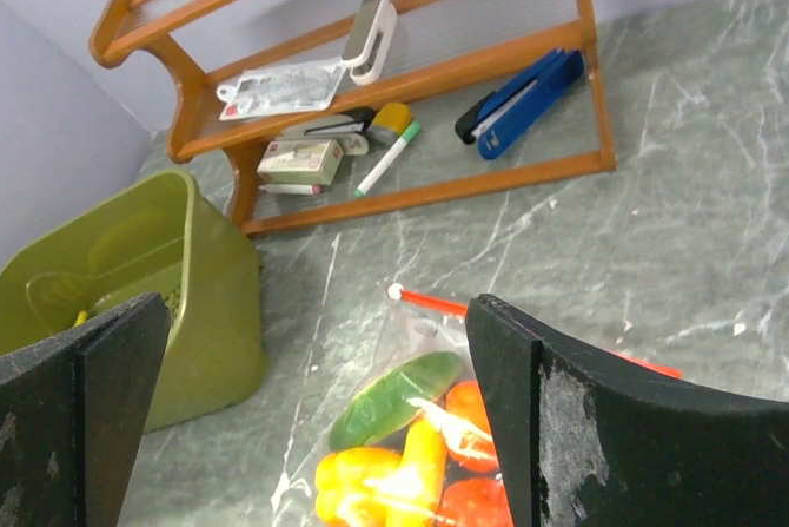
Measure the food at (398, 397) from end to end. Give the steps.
Actual size: about 14.4 cm
Edge pixels: (329, 447), (457, 355)
Size in pixels = sqrt((457 - 329)^2 + (447 - 355)^2) = 158 px
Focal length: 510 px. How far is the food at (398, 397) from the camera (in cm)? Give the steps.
Distance from the camera = focal length * actual size / size in pixels = 510 * 14.4 / 158 = 46.5 cm
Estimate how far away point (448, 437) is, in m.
0.42
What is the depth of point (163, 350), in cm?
14.6
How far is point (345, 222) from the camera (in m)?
0.67
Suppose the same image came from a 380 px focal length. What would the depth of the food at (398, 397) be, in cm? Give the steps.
Distance from the camera = focal length * actual size / size in pixels = 380 * 14.4 / 158 = 34.6 cm
